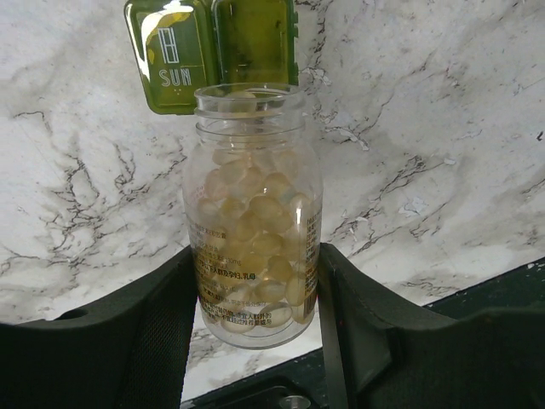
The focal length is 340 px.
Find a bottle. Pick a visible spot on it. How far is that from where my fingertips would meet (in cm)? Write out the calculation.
Where the fingertips would meet: at (259, 250), depth ≈ 14.9 cm
Bottle: at (252, 183), depth ≈ 10.0 cm
Forward = object depth - fingertip depth = 10.0 - 14.9 = -4.9 cm
Right of the fingertips ≈ 0.0 cm
Down from the fingertips ≈ -2.6 cm
Distance = √(forward² + right² + down²) = √((-4.9)² + 0.0² + (-2.6)²) = 5.5 cm
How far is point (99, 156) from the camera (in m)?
0.171
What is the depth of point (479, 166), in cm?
17.3
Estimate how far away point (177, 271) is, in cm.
11.0
